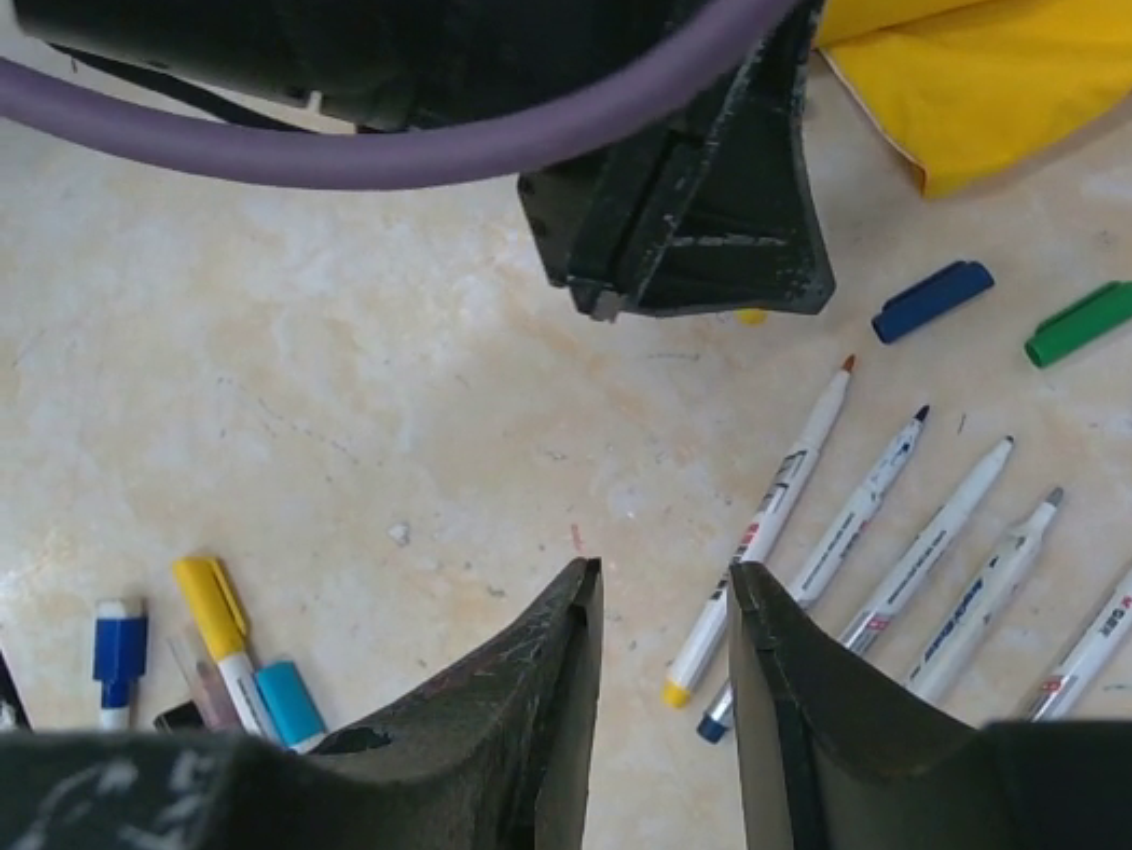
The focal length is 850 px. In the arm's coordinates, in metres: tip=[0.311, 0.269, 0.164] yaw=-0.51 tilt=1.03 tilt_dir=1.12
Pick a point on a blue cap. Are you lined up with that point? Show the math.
Blue cap: at (960, 281)
Going straight down, the gripper lands at: (717, 583)
Offset right in the picture ≈ 0.084 m
Offset up in the picture ≈ 0.102 m
Picture right, in the arm's axes = (cos(yaw), sin(yaw)) = (cos(-0.51), sin(-0.51)) = (0.873, -0.488)
Picture up, in the arm's axes = (-sin(yaw), cos(yaw)) = (0.488, 0.873)
Move = offset right * picture right + offset up * picture up = 0.084 * (0.873, -0.488) + 0.102 * (0.488, 0.873) = (0.123, 0.048) m
Target = tip + move = (0.311, 0.269) + (0.123, 0.048) = (0.434, 0.317) m
Length of the move = sqrt(0.123^2 + 0.048^2) = 0.132 m
Lined up (within 0.02 m)? 0.132 >= 0.02, so no
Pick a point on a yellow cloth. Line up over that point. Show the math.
Yellow cloth: at (988, 44)
Going straight down, the gripper lands at: (717, 583)
Offset right in the picture ≈ 0.095 m
Offset up in the picture ≈ 0.184 m
Picture right, in the arm's axes = (cos(yaw), sin(yaw)) = (cos(-0.51), sin(-0.51)) = (0.873, -0.488)
Picture up, in the arm's axes = (-sin(yaw), cos(yaw)) = (0.488, 0.873)
Move = offset right * picture right + offset up * picture up = 0.095 * (0.873, -0.488) + 0.184 * (0.488, 0.873) = (0.173, 0.114) m
Target = tip + move = (0.311, 0.269) + (0.173, 0.114) = (0.484, 0.383) m
Length of the move = sqrt(0.173^2 + 0.114^2) = 0.207 m
Lined up to begin with (within 0.02 m)? 0.207 >= 0.02, so no
